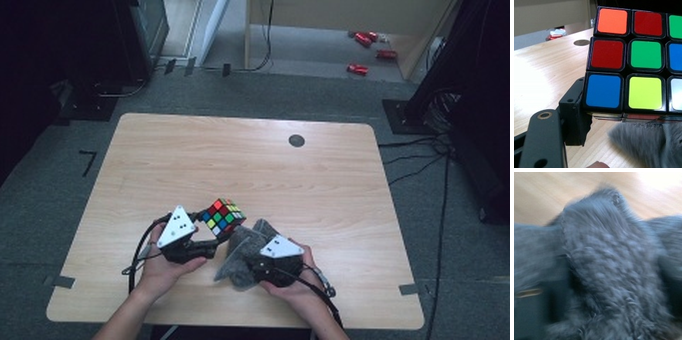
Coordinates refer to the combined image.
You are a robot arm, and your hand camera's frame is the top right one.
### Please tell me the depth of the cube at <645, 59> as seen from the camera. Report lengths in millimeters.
81 millimeters.

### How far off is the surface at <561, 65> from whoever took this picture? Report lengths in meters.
Looks like 0.366 meters.

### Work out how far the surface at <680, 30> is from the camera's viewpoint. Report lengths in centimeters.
Around 8.2 centimeters.

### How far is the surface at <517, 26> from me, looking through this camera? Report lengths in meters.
It's 1.424 meters away.

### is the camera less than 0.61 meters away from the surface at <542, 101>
Yes.

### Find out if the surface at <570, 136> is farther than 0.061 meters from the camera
Yes.

